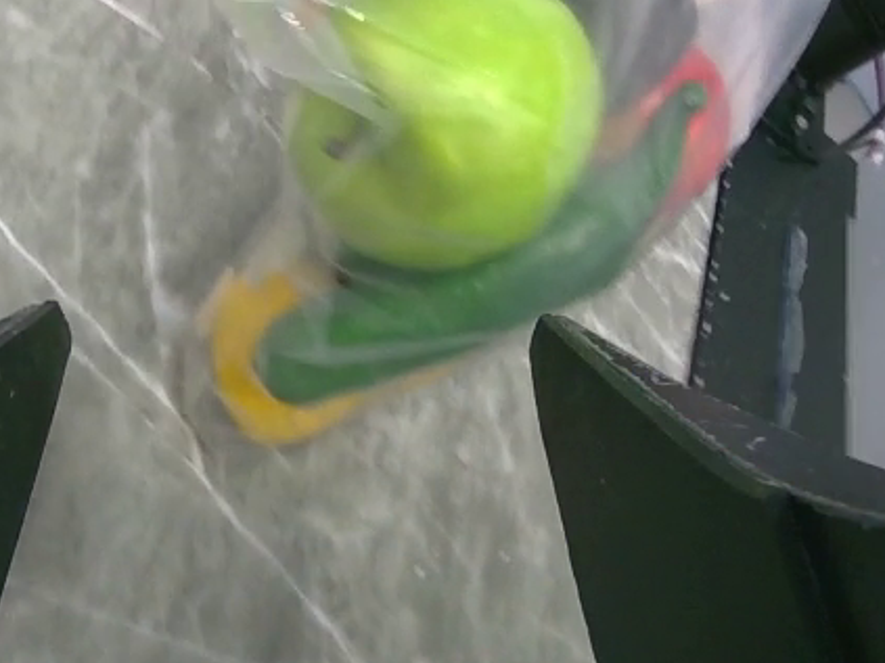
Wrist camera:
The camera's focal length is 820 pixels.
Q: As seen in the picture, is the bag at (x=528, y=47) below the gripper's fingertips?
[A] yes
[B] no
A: B
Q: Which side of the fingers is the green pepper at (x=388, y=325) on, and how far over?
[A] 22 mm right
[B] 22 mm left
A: A
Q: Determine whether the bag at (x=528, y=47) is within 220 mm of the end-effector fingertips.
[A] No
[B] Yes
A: B
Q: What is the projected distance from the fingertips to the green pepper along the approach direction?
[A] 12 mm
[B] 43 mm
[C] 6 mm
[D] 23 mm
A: B
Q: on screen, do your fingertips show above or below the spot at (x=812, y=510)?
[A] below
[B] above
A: B
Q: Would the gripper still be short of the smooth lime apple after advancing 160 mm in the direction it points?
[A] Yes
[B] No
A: B
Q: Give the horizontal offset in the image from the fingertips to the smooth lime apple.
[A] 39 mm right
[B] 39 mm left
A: A
